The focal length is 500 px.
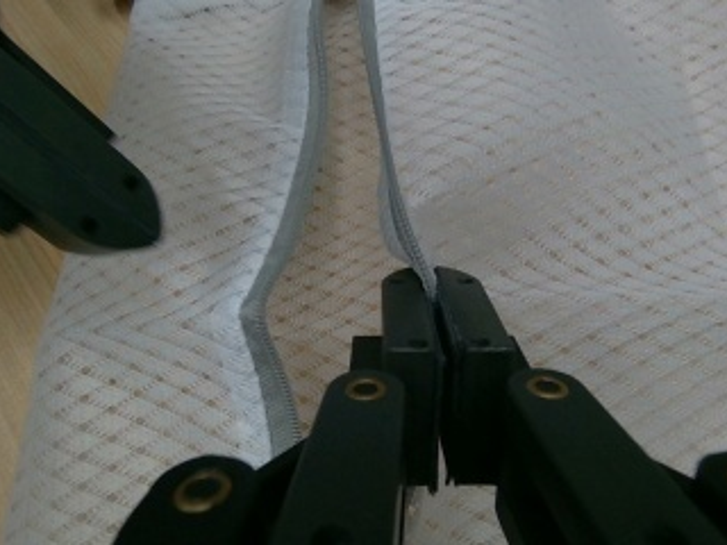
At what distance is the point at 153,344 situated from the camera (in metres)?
0.127

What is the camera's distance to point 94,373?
0.122m

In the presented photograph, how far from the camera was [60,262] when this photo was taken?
0.156 metres

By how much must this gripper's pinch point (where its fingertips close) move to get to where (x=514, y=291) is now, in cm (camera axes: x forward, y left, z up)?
(1.9, -2.7, 0.1)

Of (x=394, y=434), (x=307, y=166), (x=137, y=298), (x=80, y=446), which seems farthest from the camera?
(x=307, y=166)

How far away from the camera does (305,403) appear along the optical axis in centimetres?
11.8

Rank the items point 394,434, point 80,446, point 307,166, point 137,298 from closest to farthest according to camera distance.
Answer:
point 394,434, point 80,446, point 137,298, point 307,166

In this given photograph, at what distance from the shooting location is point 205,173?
156 millimetres

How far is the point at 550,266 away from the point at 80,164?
4.44 inches

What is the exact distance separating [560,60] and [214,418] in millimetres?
150

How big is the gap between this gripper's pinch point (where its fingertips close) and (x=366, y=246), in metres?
0.035

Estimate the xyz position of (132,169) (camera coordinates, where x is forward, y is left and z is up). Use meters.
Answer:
(0.100, 0.046, 0.021)

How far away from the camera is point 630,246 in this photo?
0.133 metres

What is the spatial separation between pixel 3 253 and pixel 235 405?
0.100m

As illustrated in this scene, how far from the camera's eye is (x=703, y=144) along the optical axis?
0.155 m

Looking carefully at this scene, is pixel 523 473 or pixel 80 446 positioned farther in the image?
pixel 80 446

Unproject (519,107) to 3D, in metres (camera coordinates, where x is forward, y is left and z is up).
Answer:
(0.152, -0.049, 0.052)

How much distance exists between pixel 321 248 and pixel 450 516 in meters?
0.077

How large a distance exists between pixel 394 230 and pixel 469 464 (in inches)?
2.77

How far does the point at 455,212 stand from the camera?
138 mm

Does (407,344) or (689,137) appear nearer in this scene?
(407,344)

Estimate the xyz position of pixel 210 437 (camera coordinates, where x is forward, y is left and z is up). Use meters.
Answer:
(0.111, 0.034, -0.037)

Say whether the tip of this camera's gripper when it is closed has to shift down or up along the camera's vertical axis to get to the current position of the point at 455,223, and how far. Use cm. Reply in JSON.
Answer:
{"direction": "up", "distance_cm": 2.0}

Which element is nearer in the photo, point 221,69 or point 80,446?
point 80,446

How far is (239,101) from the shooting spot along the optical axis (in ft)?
0.555

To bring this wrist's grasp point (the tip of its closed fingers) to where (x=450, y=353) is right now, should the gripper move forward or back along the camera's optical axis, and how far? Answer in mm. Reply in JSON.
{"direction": "back", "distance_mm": 32}

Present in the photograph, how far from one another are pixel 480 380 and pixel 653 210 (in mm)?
96
